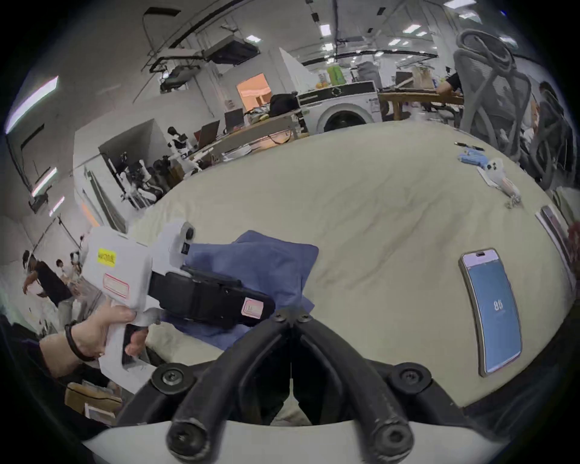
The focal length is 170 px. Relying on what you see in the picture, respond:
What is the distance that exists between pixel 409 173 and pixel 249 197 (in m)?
0.408

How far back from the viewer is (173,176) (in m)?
3.940

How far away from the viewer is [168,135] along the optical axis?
3574 millimetres

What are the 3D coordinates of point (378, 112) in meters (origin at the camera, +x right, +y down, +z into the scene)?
(0.644, -0.874, 0.949)

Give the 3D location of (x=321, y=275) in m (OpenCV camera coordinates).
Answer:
(0.040, 0.055, 0.213)

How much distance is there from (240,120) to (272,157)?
1111 mm

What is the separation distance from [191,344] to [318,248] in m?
0.237

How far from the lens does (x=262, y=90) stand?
465.6cm

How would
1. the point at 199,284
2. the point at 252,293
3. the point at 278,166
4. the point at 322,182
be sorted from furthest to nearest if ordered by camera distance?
the point at 278,166 > the point at 322,182 > the point at 252,293 > the point at 199,284

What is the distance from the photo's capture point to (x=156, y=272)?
12.6 cm

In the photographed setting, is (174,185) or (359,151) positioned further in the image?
(174,185)

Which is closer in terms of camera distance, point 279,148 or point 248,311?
point 248,311

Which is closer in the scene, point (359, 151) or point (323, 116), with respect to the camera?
point (359, 151)

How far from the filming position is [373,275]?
18.8 cm

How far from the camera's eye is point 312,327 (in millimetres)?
79

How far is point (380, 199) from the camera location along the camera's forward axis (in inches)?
11.08

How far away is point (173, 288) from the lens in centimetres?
12.5

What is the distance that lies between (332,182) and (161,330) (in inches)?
18.33

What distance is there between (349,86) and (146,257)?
1.406 metres

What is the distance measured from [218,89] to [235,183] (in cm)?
638.0

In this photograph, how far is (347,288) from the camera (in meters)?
0.187

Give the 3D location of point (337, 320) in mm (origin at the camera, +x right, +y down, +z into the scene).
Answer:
(51, 94, 165)

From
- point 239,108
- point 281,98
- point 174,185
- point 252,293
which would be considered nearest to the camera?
point 252,293
